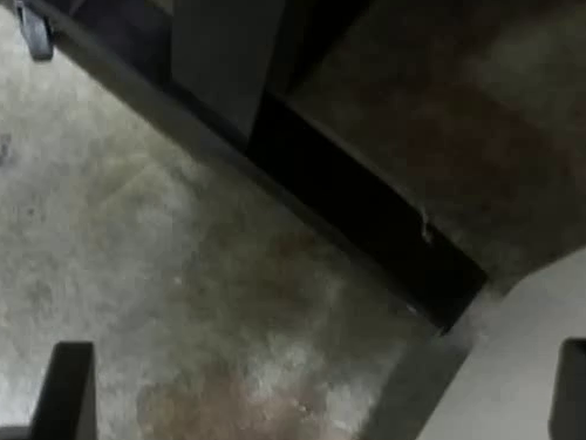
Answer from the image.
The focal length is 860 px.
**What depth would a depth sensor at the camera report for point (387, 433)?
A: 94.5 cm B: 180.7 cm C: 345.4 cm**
A: 94.5 cm

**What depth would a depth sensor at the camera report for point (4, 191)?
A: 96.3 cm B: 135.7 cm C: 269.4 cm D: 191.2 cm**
A: 96.3 cm

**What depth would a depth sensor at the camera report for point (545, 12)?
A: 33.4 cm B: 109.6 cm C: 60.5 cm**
B: 109.6 cm

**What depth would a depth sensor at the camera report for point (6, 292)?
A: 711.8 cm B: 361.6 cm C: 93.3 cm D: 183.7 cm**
C: 93.3 cm

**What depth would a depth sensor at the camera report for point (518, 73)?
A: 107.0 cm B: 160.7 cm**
A: 107.0 cm

